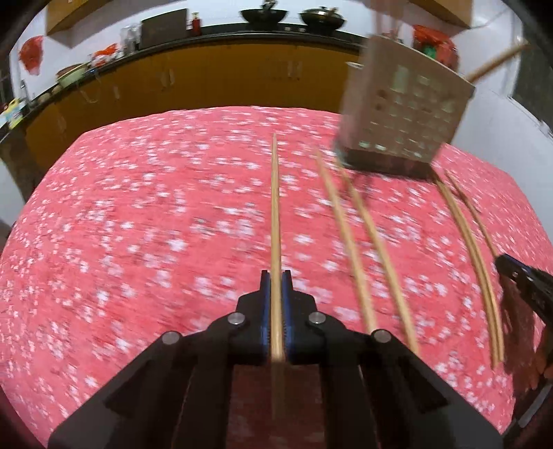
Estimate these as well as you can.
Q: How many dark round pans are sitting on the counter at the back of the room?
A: There are two dark round pans on the counter.
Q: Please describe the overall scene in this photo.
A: A table covered with a red and white floral cloth has several thin wooden sticks lying on it, with a beige container near the back right. A black gripper reaches in from the bottom, and part of another dark device shows at the right edge. Behind the table is a kitchen counter with brown cabinets and various cookware on top.
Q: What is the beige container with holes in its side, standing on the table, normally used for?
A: It is normally used for holding utensils upright.
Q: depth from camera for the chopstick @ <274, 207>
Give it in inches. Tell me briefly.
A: Close to 6.4 inches.
